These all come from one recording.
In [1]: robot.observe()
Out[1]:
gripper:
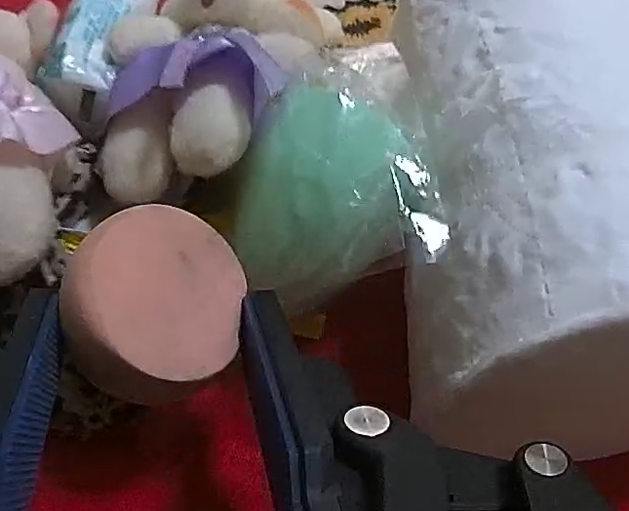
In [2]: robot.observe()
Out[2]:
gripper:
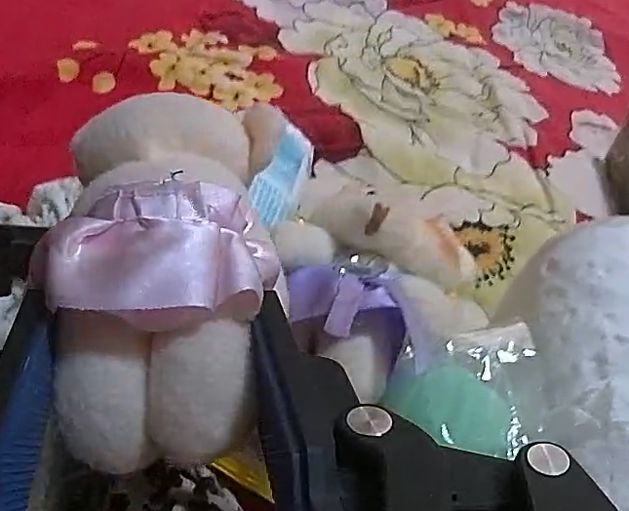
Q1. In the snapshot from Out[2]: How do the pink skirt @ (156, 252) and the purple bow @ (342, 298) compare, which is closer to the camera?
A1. pink skirt

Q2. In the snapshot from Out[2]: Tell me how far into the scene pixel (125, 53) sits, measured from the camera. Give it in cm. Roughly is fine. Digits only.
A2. 31

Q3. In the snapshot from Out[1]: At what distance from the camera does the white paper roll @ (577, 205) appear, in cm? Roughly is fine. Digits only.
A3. 10

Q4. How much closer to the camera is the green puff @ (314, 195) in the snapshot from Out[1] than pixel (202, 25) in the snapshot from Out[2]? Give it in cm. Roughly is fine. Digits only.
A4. 22

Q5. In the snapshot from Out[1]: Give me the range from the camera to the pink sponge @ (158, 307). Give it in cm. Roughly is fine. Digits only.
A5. 11

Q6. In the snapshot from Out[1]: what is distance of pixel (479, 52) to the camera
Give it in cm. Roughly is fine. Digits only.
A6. 13

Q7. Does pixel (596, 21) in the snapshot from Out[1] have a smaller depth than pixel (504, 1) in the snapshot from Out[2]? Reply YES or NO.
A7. YES.

